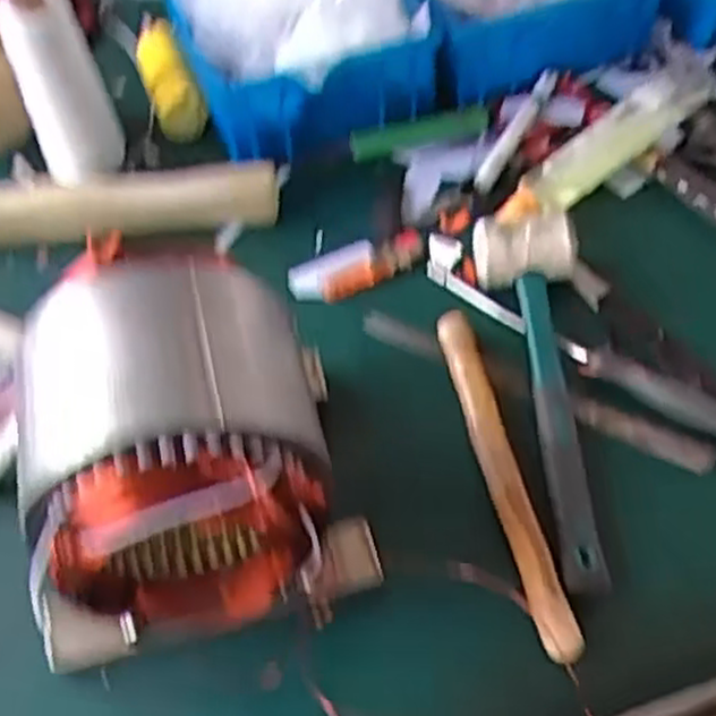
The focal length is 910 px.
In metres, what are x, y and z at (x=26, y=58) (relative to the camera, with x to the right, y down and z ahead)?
(-0.248, -0.224, 0.685)

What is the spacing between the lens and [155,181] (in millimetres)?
722

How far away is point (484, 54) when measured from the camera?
0.745 metres

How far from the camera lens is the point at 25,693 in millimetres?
520

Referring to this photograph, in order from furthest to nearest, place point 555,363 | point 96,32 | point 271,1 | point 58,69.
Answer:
point 96,32 → point 271,1 → point 58,69 → point 555,363

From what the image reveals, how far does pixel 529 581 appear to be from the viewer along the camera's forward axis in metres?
0.537

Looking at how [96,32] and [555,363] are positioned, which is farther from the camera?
[96,32]

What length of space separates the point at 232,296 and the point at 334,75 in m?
0.295

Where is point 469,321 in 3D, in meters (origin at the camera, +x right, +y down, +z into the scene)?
(0.081, -0.026, 0.656)

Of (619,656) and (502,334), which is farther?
(502,334)

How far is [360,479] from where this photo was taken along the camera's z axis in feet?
1.882

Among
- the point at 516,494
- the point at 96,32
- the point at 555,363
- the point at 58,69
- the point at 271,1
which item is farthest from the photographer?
the point at 96,32

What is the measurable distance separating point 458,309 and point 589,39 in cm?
30.0

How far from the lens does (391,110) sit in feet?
2.478

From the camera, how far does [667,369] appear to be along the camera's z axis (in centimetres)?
61.8

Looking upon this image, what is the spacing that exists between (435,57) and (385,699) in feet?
1.561

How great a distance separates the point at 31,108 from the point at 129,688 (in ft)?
1.489

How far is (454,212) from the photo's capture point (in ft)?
2.435

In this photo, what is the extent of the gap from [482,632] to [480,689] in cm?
3.2

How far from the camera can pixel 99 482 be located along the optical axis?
40.8 centimetres

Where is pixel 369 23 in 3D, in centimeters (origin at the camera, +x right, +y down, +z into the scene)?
(1.0, -27.3, 75.2)

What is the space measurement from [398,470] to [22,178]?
17.51 inches

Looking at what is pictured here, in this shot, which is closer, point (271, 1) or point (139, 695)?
point (139, 695)
